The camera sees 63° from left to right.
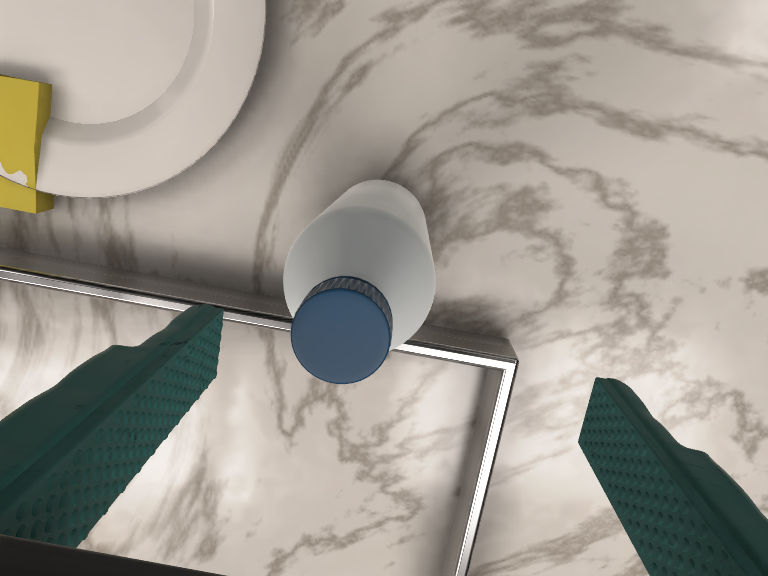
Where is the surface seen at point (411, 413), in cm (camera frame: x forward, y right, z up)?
(49.6, 2.2, -9.9)

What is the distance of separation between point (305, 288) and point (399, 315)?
0.128 ft

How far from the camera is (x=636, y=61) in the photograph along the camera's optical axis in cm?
42.9

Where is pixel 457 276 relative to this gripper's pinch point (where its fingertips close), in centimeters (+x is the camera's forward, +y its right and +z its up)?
(26.3, 4.8, 3.7)

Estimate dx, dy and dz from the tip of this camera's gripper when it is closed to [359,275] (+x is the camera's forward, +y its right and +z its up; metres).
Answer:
(0.032, -0.016, 0.034)

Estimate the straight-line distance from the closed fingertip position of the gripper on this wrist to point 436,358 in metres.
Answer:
0.235

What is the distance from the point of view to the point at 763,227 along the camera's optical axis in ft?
1.482

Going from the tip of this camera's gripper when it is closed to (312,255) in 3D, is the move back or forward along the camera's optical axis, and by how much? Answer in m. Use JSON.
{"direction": "forward", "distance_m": 0.053}

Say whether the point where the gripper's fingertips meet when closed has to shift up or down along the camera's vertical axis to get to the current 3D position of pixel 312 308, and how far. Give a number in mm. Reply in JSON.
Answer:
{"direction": "up", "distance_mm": 22}

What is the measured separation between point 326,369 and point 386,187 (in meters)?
0.203

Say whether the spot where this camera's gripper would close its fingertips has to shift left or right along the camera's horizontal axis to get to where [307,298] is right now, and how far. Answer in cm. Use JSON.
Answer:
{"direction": "left", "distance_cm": 3.2}

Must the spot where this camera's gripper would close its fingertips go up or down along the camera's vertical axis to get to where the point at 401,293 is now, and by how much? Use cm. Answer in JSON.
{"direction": "up", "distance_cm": 2.7}

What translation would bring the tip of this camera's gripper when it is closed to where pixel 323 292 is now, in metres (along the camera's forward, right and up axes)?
(0.001, -0.026, 0.027)

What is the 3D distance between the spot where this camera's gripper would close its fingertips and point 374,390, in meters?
0.292

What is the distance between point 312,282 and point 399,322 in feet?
0.128

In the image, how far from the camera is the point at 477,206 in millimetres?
456

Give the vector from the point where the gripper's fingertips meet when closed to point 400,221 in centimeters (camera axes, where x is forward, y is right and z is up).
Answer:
(7.2, 0.1, 5.8)

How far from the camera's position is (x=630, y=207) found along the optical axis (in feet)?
1.483

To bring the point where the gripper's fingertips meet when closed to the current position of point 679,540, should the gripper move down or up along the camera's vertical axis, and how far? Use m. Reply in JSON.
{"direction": "down", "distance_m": 0.025}

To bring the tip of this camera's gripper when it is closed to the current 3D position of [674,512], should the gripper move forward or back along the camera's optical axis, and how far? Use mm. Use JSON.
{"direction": "back", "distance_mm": 67}
